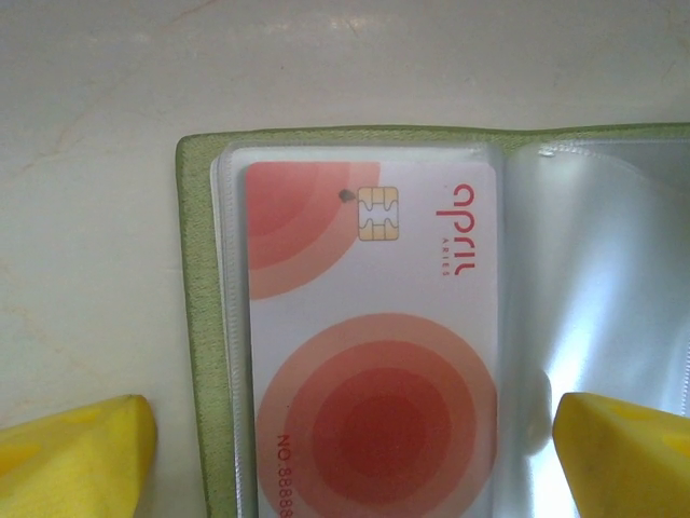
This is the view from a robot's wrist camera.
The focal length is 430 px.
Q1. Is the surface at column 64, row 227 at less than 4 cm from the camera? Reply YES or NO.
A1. NO

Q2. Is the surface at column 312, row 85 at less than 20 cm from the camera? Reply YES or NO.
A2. YES

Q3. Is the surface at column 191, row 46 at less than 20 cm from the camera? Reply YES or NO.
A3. YES

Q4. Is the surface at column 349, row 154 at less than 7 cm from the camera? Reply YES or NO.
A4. NO

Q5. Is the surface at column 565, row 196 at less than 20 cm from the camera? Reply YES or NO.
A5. YES

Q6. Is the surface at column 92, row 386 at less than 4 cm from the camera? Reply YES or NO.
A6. NO

